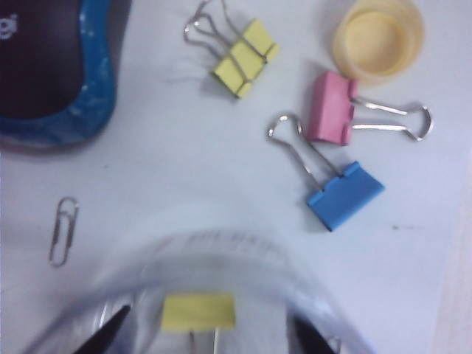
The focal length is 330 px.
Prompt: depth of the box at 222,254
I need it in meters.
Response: About 0.135 m

